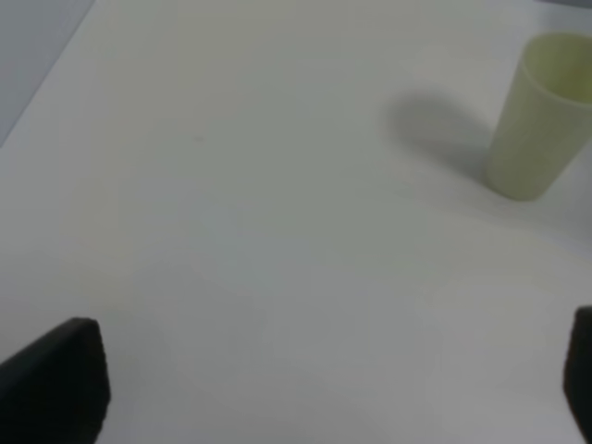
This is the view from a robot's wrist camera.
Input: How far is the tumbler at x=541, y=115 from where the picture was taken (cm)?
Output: roughly 37.6 centimetres
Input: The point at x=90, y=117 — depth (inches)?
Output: roughly 19.9 inches
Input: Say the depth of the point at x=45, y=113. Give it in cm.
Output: roughly 50.7 centimetres
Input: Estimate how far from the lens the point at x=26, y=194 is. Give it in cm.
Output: roughly 44.3 centimetres
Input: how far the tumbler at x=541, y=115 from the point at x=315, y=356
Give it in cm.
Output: roughly 21.8 centimetres
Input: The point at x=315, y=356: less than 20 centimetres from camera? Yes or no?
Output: no
